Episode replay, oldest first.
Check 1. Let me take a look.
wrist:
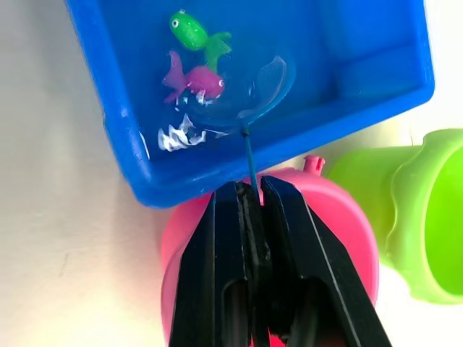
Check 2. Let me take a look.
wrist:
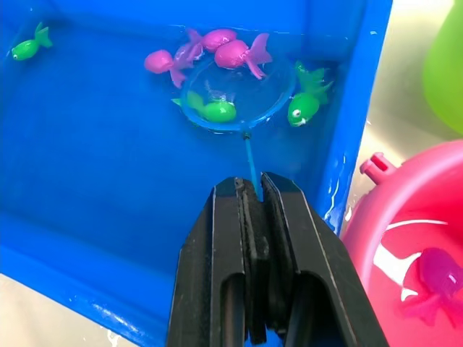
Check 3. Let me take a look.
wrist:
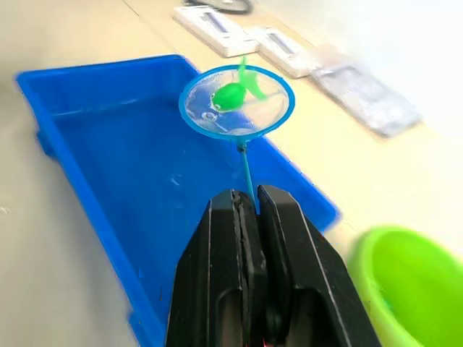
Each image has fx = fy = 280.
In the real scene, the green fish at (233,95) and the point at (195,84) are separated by 3 cm, point to point.
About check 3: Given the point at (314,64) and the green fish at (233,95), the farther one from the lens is the point at (314,64).
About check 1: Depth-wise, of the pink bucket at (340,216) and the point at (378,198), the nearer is the pink bucket at (340,216).
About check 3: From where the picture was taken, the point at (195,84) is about 19 cm away.
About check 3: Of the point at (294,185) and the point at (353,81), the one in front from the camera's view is the point at (294,185).
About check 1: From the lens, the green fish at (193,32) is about 17 cm away.
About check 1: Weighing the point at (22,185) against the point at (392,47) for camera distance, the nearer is the point at (22,185).
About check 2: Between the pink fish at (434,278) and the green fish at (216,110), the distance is 15 cm.
